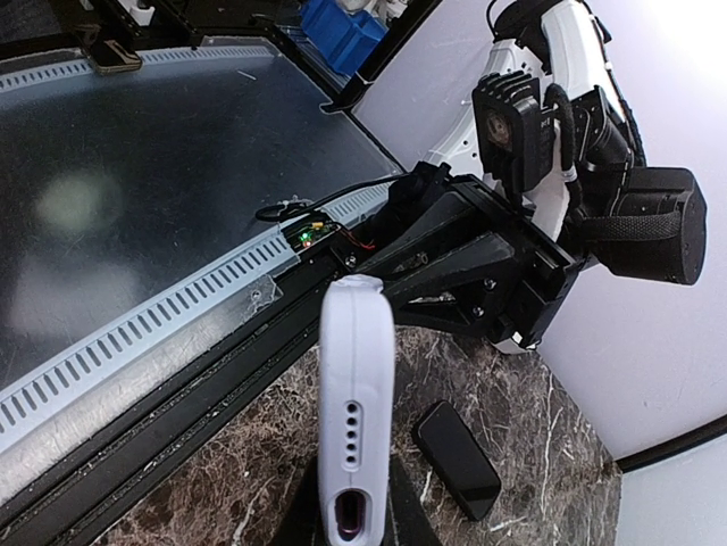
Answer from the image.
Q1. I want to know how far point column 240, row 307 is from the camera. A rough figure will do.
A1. Approx. 36cm

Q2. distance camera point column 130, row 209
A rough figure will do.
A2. Approx. 34cm

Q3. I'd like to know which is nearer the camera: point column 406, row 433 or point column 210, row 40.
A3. Point column 406, row 433

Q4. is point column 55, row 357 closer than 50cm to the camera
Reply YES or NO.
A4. YES

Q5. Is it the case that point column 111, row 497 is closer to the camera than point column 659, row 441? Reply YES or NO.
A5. YES

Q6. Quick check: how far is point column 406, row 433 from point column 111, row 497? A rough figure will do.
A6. Approx. 30cm

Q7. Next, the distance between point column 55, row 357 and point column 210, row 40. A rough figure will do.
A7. Approx. 60cm

